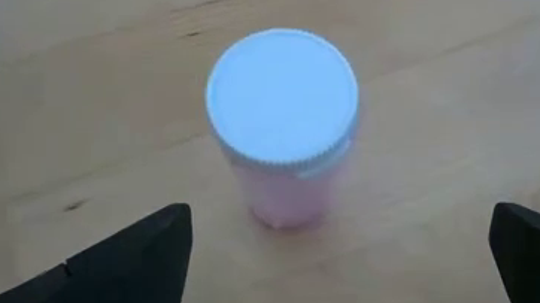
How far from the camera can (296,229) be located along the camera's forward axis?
0.136m

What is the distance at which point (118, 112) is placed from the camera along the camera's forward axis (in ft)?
0.498

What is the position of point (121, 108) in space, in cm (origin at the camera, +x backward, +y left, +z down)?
(-15.2, 4.6, -1.4)

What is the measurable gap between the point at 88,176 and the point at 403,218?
0.092 metres

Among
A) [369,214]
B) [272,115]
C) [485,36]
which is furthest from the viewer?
[485,36]

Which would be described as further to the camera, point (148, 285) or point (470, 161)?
point (470, 161)

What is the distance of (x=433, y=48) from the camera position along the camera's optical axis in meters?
0.156

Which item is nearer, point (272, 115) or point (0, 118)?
point (272, 115)

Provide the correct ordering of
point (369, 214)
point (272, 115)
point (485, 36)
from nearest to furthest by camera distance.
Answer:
point (272, 115) < point (369, 214) < point (485, 36)

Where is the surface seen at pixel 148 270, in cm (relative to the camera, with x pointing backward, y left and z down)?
(-8.2, 2.0, 2.0)

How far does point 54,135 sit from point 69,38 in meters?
0.035

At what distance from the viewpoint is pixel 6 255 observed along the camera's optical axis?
137 mm

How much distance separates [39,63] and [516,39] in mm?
158

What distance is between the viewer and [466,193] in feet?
0.452

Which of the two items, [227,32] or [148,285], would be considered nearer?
[148,285]

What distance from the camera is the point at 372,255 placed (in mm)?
133

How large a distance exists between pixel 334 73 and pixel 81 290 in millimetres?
52

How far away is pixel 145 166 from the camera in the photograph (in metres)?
0.145

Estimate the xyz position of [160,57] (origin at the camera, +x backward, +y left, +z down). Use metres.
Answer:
(-0.159, 0.036, -0.031)

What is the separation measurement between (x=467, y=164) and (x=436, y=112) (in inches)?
0.74

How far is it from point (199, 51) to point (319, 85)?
0.085 meters

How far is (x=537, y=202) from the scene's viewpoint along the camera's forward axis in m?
0.136

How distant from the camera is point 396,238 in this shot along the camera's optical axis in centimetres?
13.4
